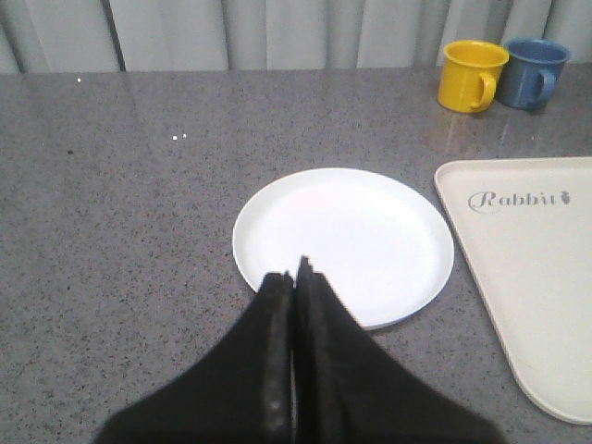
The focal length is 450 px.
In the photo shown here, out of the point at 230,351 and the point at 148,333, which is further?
the point at 148,333

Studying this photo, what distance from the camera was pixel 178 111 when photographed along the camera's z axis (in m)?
0.59

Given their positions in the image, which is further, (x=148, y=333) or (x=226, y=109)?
(x=226, y=109)

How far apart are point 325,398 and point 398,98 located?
1.900ft

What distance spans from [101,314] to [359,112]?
0.38m

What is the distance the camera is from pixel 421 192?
461mm

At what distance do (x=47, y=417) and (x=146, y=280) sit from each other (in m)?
0.12

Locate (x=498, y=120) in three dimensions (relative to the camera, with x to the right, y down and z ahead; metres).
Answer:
(0.247, -0.099, 0.561)

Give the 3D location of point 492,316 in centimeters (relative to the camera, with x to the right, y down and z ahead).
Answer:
(14.2, 8.4, 33.1)

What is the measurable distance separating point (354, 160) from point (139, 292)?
10.40 inches

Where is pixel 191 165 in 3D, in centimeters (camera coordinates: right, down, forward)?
(-11.6, -4.0, 50.1)

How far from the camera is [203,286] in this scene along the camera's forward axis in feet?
1.22

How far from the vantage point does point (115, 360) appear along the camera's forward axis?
0.32 m

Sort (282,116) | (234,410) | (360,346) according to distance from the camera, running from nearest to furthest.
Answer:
(234,410), (360,346), (282,116)

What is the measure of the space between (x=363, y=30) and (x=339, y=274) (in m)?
0.41

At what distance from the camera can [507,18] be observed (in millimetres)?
652

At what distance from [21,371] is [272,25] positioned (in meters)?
0.51

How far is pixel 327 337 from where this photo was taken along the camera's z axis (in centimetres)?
8.4

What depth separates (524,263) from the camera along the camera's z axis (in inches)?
14.93

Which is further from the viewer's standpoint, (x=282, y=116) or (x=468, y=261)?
(x=282, y=116)

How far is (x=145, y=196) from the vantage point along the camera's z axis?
1.511ft

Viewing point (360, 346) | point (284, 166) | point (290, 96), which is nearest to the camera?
point (360, 346)

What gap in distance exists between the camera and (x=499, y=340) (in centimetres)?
32.0
